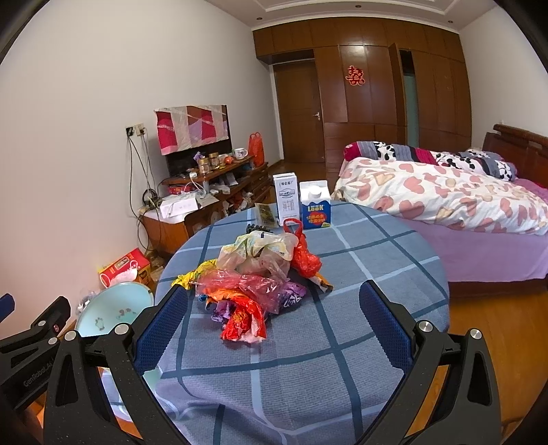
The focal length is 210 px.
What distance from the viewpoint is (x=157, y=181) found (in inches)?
60.20

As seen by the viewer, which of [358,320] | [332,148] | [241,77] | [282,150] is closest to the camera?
[358,320]

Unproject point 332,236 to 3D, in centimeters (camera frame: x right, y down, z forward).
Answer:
(14.1, 2.7, 47.5)

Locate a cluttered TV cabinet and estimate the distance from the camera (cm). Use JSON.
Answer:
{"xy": [206, 195], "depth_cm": 144.1}

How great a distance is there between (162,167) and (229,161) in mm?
583

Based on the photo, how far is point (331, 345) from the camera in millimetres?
234

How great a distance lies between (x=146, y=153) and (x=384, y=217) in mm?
1640

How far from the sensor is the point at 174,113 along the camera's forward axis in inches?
53.29

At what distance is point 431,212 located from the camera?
2.292 ft

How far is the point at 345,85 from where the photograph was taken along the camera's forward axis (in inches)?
103.43

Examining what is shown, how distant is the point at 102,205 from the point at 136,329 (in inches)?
58.78

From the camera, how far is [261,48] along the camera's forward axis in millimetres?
2748

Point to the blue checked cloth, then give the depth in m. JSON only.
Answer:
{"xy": [343, 342], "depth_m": 0.234}

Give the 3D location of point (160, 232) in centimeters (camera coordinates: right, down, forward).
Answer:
(-78.7, 5.5, 136.4)

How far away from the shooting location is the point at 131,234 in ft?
4.362

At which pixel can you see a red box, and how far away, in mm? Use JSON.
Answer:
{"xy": [122, 267], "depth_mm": 1052}

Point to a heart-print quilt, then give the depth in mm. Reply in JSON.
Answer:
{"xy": [445, 195], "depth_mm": 684}

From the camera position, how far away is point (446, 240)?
688 mm

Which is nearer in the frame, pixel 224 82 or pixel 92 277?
pixel 92 277

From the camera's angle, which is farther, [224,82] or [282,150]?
[282,150]

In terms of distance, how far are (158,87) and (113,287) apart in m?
1.742
